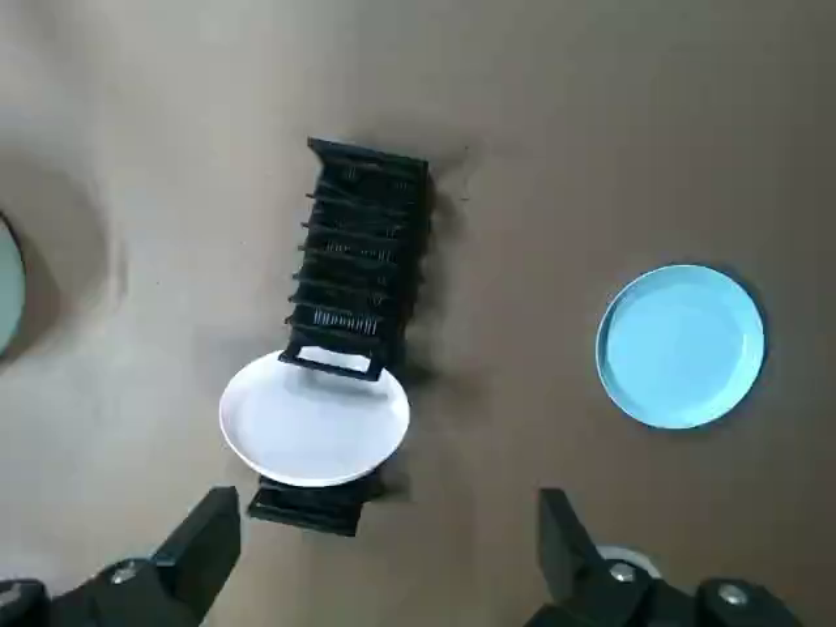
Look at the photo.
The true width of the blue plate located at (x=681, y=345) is 18.4 cm.
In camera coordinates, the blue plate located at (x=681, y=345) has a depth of 57.1 cm.
